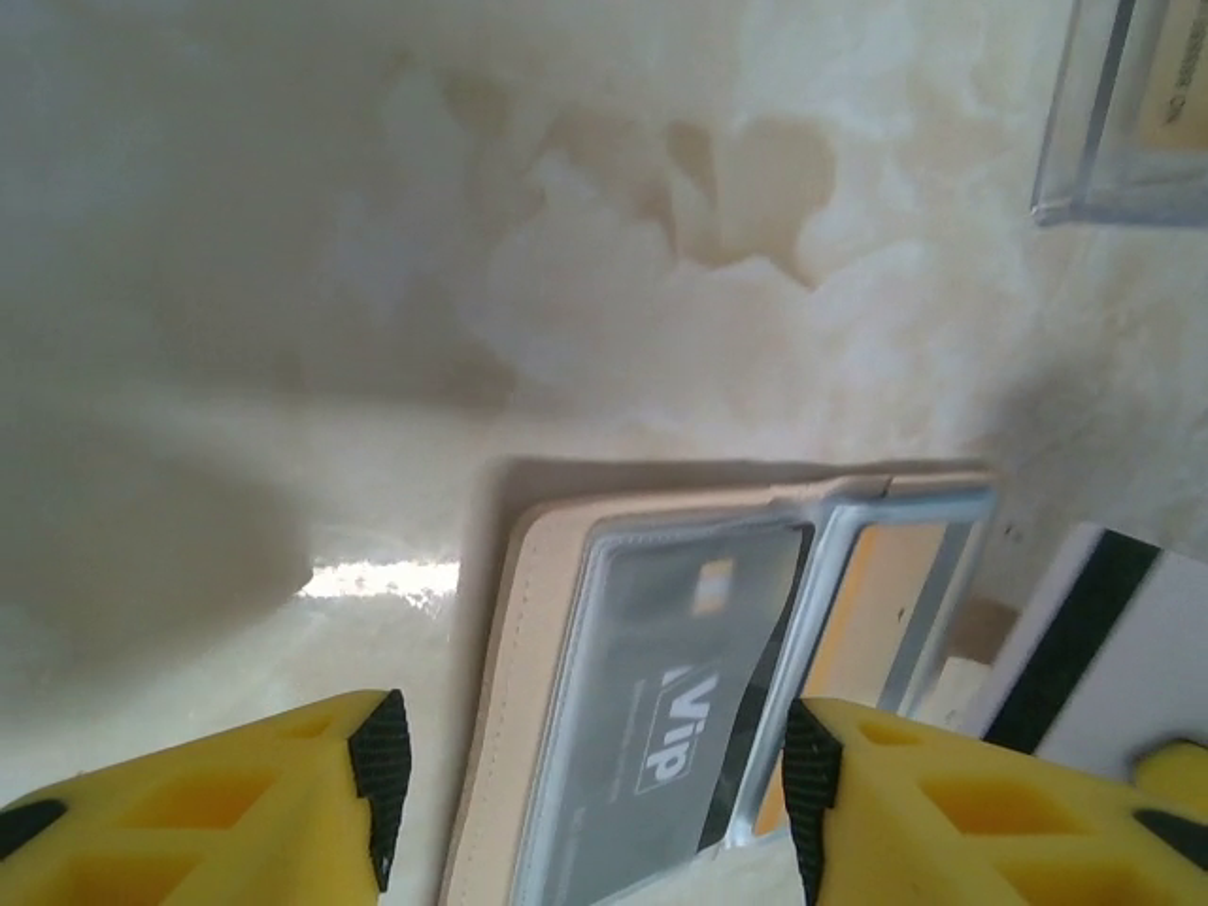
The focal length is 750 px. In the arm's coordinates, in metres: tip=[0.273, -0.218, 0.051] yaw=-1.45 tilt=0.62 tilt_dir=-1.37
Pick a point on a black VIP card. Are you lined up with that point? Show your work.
Black VIP card: at (661, 727)
Spot straight below the gripper: (466, 594)
Gap right in the picture: about 0.035 m
Gap up in the picture: about -0.040 m
Picture right, in the arm's axes = (cos(yaw), sin(yaw)) = (cos(-1.45), sin(-1.45)) = (0.121, -0.993)
Picture up, in the arm's axes = (-sin(yaw), cos(yaw)) = (0.993, 0.121)
Move = gap right * picture right + gap up * picture up = 0.035 * (0.121, -0.993) + (-0.040) * (0.993, 0.121) = (-0.035, -0.040) m
New position = tip + move = (0.273, -0.218) + (-0.035, -0.040) = (0.238, -0.258) m
Distance to move = sqrt((-0.035)^2 + (-0.040)^2) = 0.053 m
Lined up (within 0.02 m)? 0.053 >= 0.02, so no
